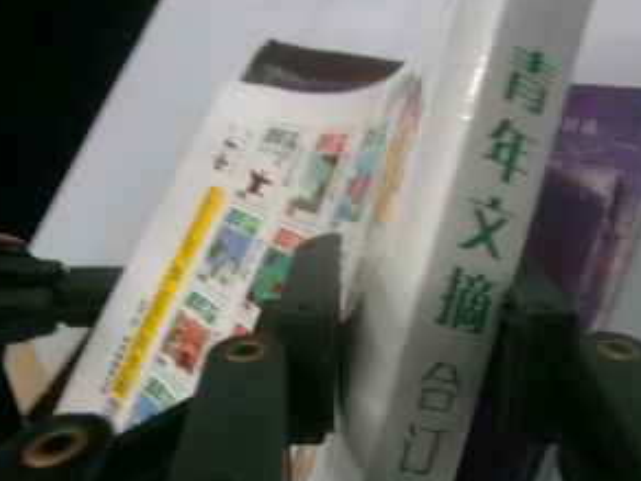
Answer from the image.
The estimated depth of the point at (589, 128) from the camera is 13.2 cm.
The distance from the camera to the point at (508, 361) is 7.2 cm.
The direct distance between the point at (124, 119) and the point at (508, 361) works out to 43.1 cm.
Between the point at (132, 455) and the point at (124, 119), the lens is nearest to the point at (132, 455).
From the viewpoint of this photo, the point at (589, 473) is 6.2 cm away.
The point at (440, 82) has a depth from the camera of 7.4 cm.
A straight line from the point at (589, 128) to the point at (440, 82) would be 8.4 cm long.
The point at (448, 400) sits 7.5 cm from the camera.
